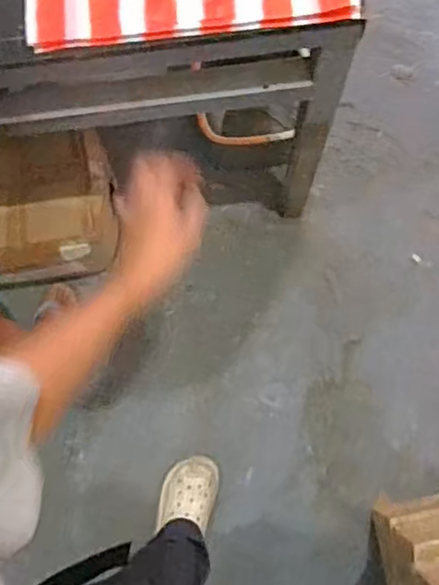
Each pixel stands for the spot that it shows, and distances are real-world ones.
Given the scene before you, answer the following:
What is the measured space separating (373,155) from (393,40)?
1.308ft

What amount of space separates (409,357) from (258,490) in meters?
0.465

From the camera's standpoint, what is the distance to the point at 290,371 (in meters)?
1.490

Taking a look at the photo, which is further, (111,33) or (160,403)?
(160,403)

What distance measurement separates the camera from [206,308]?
5.088ft

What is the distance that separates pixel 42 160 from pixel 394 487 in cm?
105.3

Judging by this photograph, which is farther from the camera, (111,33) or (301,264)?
(301,264)

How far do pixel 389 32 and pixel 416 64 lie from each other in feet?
0.390

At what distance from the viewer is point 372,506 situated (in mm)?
1423

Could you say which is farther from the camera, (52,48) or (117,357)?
(117,357)

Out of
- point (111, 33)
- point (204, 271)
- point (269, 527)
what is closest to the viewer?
point (111, 33)

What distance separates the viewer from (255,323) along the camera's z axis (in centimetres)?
152.8

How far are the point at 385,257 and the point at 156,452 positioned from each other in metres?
0.716

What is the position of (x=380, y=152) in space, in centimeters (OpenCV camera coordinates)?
(40.9, -35.9, 154.2)

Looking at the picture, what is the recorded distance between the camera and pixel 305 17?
71.6cm

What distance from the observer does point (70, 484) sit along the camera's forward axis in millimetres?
1383

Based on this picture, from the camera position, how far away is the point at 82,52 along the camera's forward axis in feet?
2.440

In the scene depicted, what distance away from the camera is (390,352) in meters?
1.496

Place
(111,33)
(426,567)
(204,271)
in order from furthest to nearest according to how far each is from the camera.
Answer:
(204,271) → (426,567) → (111,33)

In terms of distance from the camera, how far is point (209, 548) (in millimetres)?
1392

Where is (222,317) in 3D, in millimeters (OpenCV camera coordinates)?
(8, 55, 1541)

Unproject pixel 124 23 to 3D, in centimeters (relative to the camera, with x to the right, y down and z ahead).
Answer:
(-11.6, -32.9, 72.2)

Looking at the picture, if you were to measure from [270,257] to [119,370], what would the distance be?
1.509 feet
